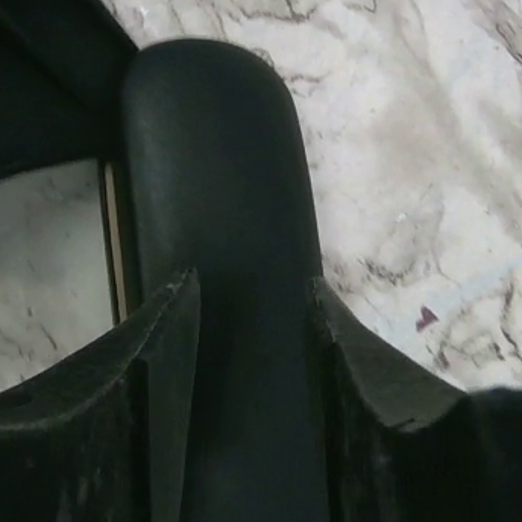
* **lateral correction for the marble at pixel 506,235 (inches):** right by 3.8
* **the marble at pixel 506,235 offset from the gripper tips along pointing direction (inches):** 2.3
